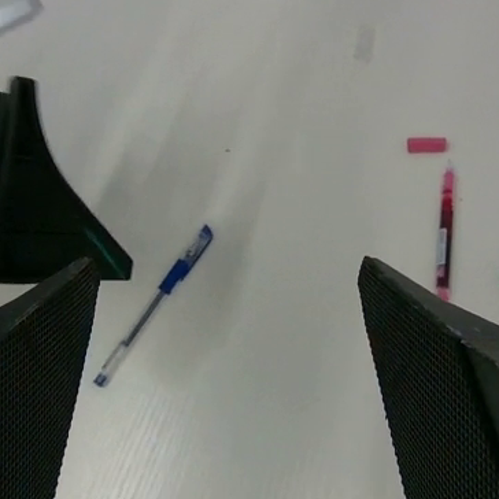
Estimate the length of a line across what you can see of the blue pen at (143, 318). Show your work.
Actual span ≈ 14.6 cm
Opposite edges: (96, 384), (209, 229)
Apparent span = sqrt((209 - 96)^2 + (384 - 229)^2) = 192 px
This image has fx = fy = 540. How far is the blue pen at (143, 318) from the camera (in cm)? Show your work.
Depth = focal length * actual span / apparent span = 540 * 14.6 / 192 = 41.1 cm
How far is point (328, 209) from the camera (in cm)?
44.1
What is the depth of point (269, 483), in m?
0.355
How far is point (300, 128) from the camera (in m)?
0.481
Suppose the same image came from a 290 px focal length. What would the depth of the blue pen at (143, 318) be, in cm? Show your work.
Depth = focal length * actual span / apparent span = 290 * 14.6 / 192 = 22.1 cm
